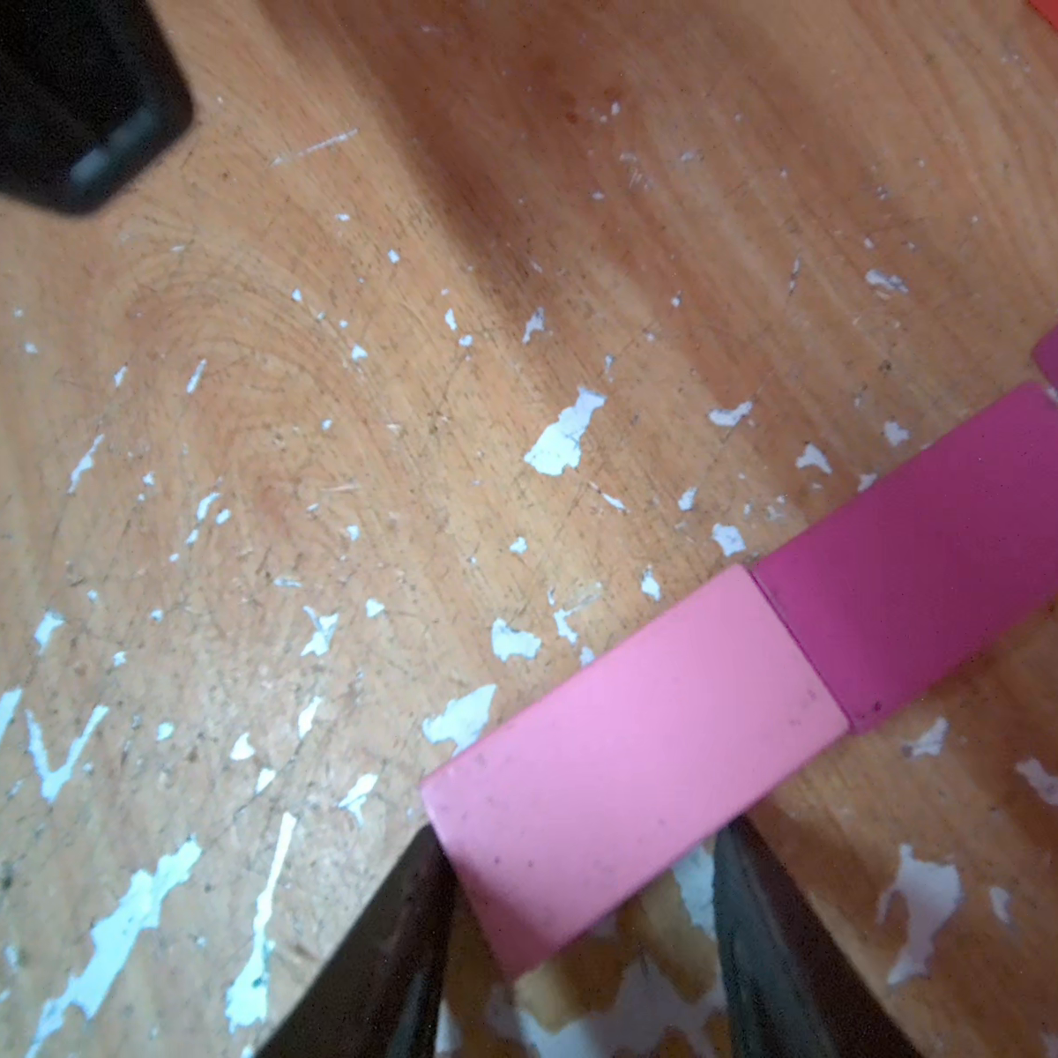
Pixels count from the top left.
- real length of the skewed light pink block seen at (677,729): 60 mm
